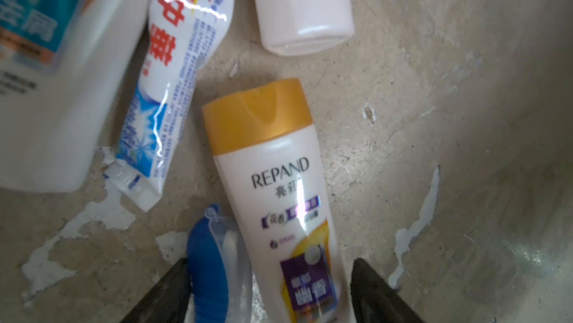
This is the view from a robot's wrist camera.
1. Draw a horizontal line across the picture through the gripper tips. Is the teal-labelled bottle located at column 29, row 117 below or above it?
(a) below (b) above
(b)
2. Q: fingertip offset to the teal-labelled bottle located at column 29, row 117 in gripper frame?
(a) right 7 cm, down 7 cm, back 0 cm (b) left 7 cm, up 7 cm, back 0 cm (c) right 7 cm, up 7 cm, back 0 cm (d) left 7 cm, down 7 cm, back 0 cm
(b)
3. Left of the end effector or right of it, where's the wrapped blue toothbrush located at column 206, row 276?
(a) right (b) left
(b)
